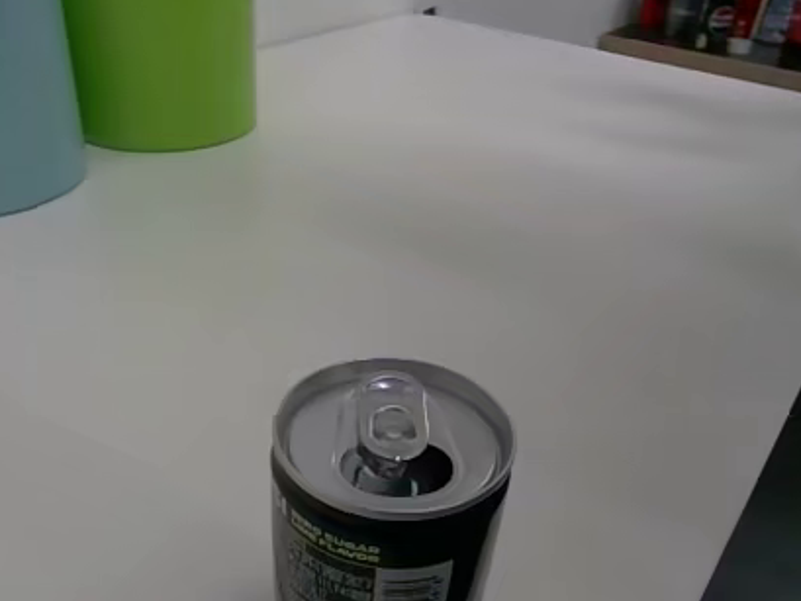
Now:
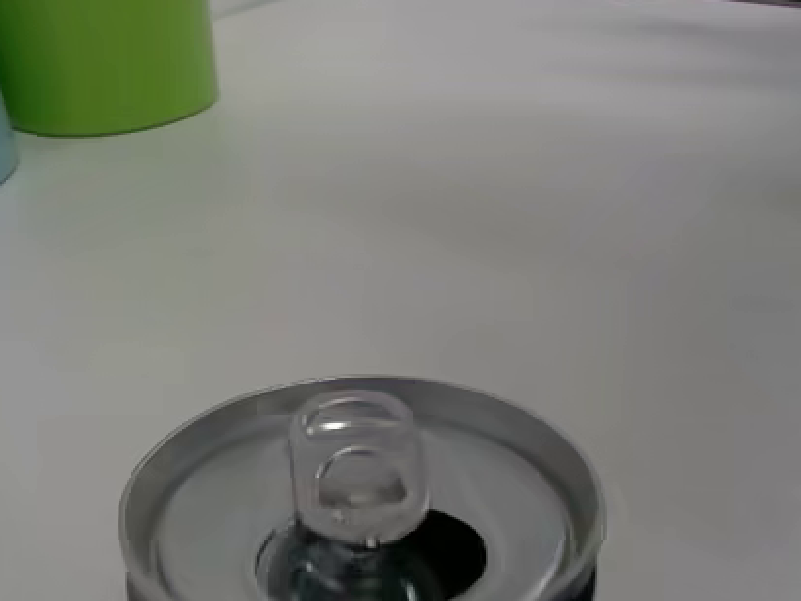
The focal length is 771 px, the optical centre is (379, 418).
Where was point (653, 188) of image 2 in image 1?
[616, 236]
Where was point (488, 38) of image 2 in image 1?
[495, 89]
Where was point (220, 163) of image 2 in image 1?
[258, 184]
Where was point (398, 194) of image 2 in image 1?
[406, 224]
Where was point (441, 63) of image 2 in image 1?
[451, 110]
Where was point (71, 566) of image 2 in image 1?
[149, 481]
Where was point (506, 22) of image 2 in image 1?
[512, 75]
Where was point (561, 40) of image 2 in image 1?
[558, 96]
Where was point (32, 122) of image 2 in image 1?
[100, 134]
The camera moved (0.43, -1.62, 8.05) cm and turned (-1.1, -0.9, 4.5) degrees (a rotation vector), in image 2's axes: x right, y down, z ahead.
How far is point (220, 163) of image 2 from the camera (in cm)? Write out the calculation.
In image 1: (258, 184)
Lens distortion: small
Corrected for the turn = (258, 184) rotated by (1.1, 0.9, -4.5) degrees = (251, 178)
Parallax in x = 251 − 220 = 31 px
Pixels from centre = 251 − 379 = -128 px
Depth = (focal length × move right − pixels from centre × move ahead) ÷ parallax = (771 × 0.43 − (-128) × 8.05) ÷ 31 = (331.53 − (-1030.4)) ÷ 31 = 1361.93 ÷ 31 = 43.9 cm
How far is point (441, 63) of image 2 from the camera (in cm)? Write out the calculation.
In image 1: (451, 110)
Lens distortion: small
Corrected for the turn = (451, 110) rotated by (1.1, 0.9, -4.5) degrees = (439, 87)
Parallax in y = 87 − 63 = 24 px
Pixels from centre = 87 − 418 = -331 px
Depth = (focal length × move down − pixels from centre × move ahead) ÷ parallax = (771 × (-1.62) − (-331) × 8.05) ÷ 24 = (-1249.02 − (-2664.55)) ÷ 24 = 1415.53 ÷ 24 = 59.0 cm
